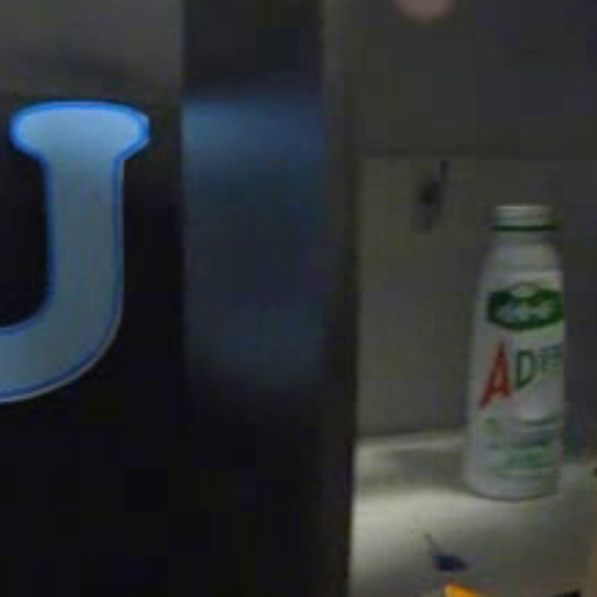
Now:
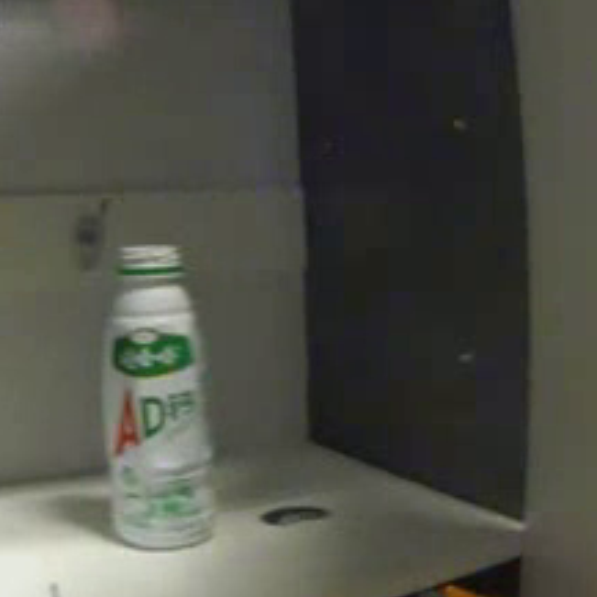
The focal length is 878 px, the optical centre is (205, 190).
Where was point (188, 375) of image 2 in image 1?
[557, 329]
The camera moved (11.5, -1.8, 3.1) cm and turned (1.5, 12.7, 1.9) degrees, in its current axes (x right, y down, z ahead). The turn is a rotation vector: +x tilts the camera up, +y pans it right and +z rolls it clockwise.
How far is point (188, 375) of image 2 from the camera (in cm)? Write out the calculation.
Same point in image 1: (557, 329)
Lens distortion: too large to triangulate
Depth by eye: about 51.4 cm
